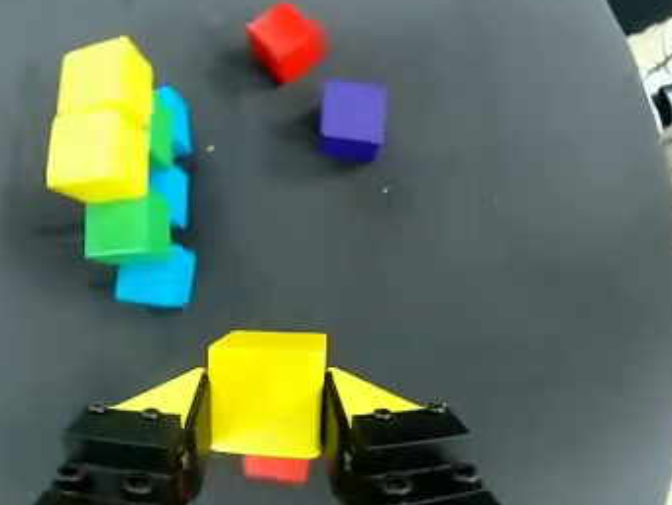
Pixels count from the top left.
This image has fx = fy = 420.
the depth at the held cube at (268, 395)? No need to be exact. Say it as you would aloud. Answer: One hundred one millimetres
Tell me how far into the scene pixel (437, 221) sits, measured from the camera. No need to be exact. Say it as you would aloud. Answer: Two hundred twenty-one millimetres
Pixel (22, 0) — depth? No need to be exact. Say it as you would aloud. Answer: Two hundred thirty-four millimetres
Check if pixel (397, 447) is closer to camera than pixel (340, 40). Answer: Yes
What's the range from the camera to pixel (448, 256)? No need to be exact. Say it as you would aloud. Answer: Two hundred twenty millimetres
